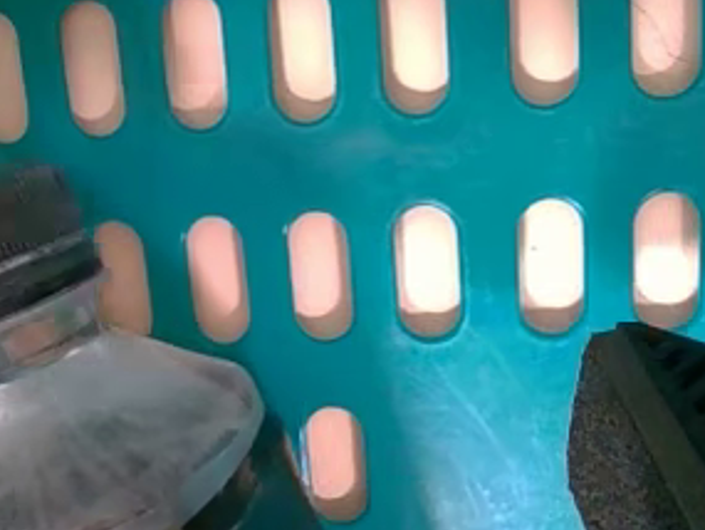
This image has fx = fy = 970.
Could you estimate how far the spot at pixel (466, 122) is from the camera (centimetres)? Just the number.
15.7
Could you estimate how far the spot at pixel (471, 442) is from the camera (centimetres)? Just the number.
16.9
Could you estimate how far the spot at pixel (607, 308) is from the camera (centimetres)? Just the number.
16.2
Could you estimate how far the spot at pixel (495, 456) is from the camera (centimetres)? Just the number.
17.0
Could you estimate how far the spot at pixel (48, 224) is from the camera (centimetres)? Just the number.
13.0
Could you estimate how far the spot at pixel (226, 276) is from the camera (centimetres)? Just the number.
16.7
